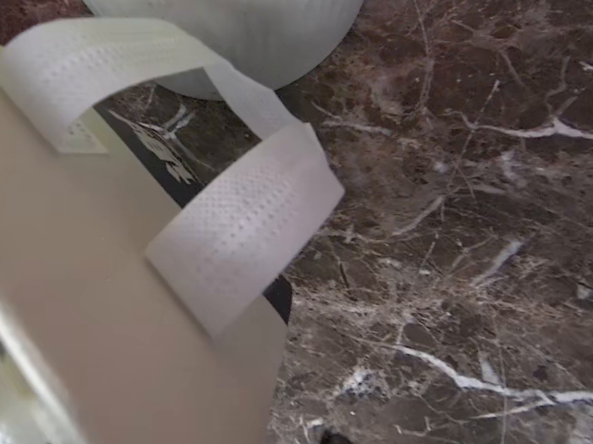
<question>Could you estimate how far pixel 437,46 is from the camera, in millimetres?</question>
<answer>It's 366 mm away.</answer>
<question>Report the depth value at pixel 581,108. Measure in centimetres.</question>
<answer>36.3 cm.</answer>
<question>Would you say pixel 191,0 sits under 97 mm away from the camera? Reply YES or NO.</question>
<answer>NO</answer>
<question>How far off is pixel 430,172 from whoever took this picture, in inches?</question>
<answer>Roughly 13.8 in.</answer>
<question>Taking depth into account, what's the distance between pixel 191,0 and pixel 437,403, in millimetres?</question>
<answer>About 276 mm apart.</answer>
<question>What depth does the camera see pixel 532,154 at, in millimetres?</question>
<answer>356 mm from the camera.</answer>
